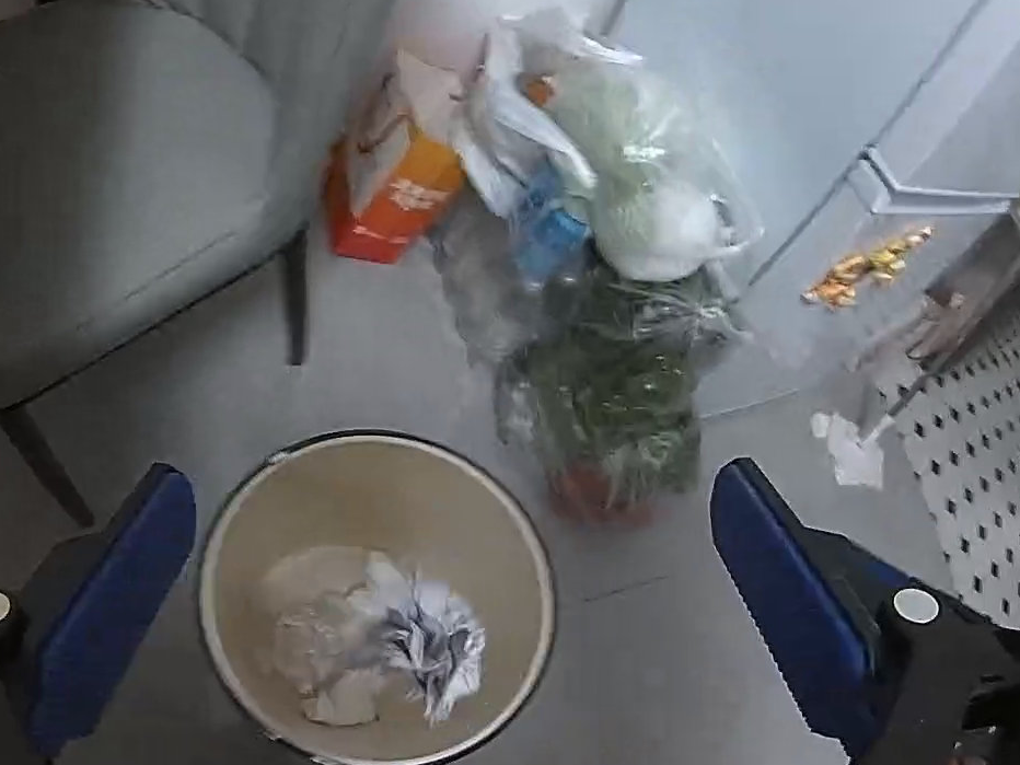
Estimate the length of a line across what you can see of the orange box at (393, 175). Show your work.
True size ~ 32.8 cm
Edge pixels: (342, 255), (456, 77)
Apparent size = sqrt((456 - 342)**2 + (255 - 77)**2) = 211 px
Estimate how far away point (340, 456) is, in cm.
47.6
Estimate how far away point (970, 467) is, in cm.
121.2
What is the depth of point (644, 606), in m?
0.878
